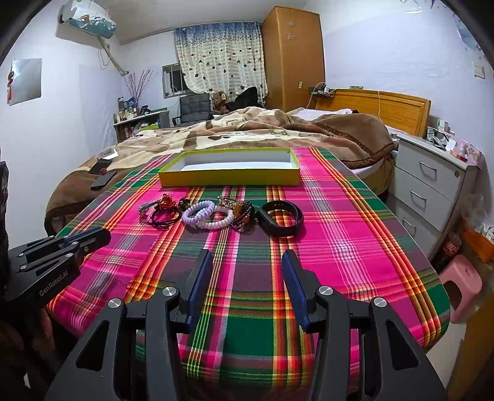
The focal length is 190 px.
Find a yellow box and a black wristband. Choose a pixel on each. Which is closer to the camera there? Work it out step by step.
Yellow box: at (187, 171), depth ≈ 34.9 cm
Black wristband: at (266, 221), depth ≈ 23.1 cm
Comparison: 23.1 < 34.9
Answer: black wristband
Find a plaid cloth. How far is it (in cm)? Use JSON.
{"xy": [247, 341], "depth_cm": 11.9}
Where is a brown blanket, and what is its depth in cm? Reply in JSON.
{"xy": [359, 139], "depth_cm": 79.8}
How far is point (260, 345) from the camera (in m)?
0.115
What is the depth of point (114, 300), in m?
0.062
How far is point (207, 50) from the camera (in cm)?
204.2
